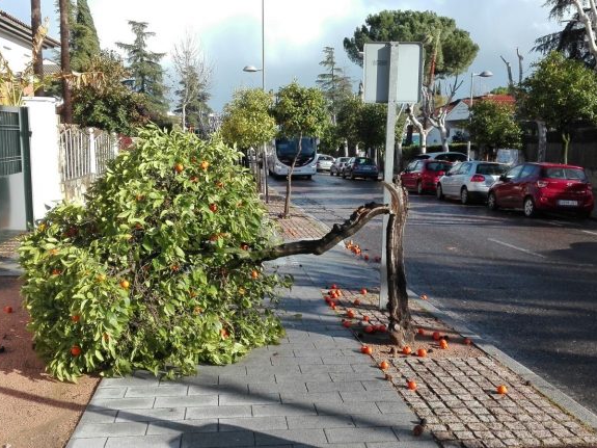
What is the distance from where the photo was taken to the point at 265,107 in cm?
2263

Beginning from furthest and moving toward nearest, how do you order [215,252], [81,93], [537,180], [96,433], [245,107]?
[81,93]
[245,107]
[537,180]
[215,252]
[96,433]

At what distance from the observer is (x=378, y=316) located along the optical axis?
7.50m

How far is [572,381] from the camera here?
222 inches

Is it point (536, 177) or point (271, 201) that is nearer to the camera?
point (536, 177)

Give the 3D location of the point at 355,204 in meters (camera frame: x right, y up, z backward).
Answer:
(1.95, 0.67, -24.53)

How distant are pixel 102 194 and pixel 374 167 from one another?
38.4 m

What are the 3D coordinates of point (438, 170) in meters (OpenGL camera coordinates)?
(5.63, 2.13, -28.77)

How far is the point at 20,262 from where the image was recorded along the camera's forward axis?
5.55m

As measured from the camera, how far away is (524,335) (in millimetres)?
7115

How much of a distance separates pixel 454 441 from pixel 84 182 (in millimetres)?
14473

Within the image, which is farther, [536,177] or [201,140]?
[536,177]

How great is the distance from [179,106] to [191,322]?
168 ft

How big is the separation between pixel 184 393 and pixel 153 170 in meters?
1.68

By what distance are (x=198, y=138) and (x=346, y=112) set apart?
47.6m

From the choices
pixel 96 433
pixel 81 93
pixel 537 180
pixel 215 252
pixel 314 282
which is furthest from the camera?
pixel 81 93

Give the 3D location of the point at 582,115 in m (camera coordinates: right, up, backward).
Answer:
(9.21, 3.50, -23.06)

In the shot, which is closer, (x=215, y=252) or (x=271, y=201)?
(x=215, y=252)

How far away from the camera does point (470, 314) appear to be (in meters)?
8.04

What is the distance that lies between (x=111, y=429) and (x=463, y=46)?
49.8 meters

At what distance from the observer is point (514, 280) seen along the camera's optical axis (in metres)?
10.1

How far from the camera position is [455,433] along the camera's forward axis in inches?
172

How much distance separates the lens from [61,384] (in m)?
5.29
